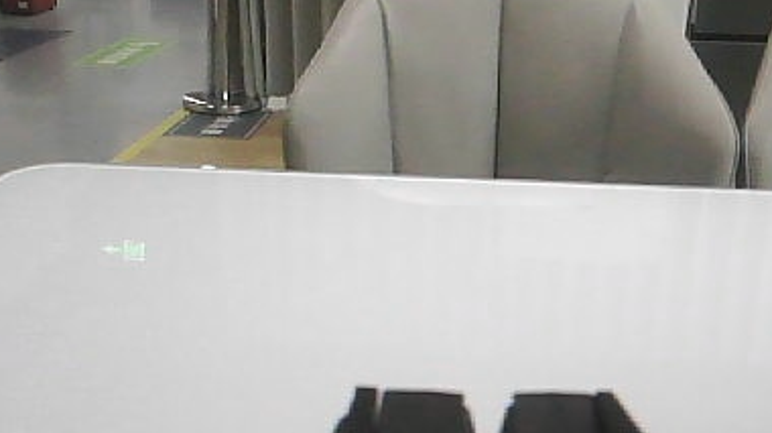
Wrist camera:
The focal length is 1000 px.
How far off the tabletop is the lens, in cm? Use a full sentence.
The lens's height over the tabletop is 26.7 cm.
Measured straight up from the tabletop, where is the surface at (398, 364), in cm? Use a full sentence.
Measured up from the tabletop, the surface at (398, 364) is at 0.0 cm.
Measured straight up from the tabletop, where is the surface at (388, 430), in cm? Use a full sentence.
The surface at (388, 430) is 20.9 cm above the tabletop.
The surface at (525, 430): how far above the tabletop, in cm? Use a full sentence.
Relative to the tabletop, the height of the surface at (525, 430) is 20.9 cm.
